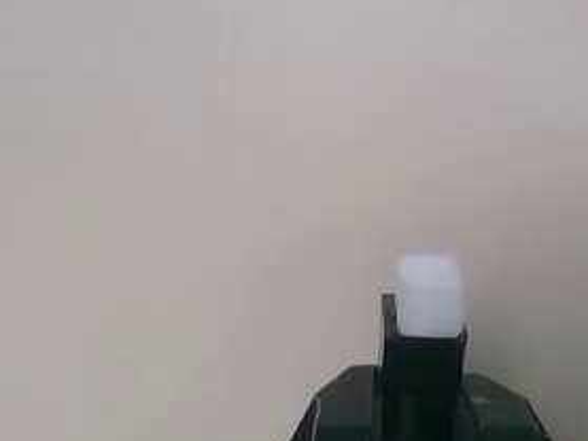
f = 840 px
What's the distance from my viewpoint to the black-and-white marker at pixel (427, 293)?
Answer: 121 mm
Work out how far the spot at pixel (359, 43) is from the camera's viewpoint.
Answer: 187 mm
Checking: how far is the spot at pixel (306, 240) from my camera right now?
Answer: 187 mm
How far away from the viewer does the spot at pixel (569, 30) sit?
Answer: 187 mm
How far from the camera would you say the spot at pixel (406, 230) is?
Answer: 187 mm
Estimate how far the black-and-white marker at pixel (427, 293) lies from the spot at pixel (569, 30) in the physical scene.
Answer: 93 mm
Tell me how far into the scene the spot at pixel (279, 151) sits, measured from the camera.
Answer: 187 mm
